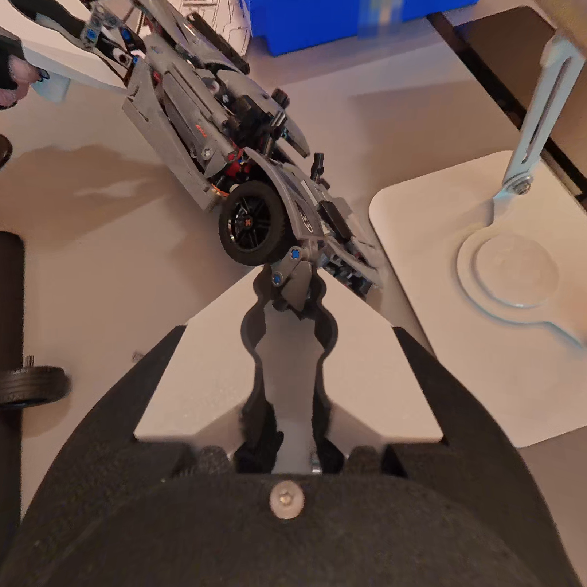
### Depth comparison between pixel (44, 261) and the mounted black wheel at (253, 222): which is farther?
pixel (44, 261)

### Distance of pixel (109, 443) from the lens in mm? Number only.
61

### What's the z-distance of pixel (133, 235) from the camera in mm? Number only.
285

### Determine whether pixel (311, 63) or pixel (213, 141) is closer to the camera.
pixel (213, 141)

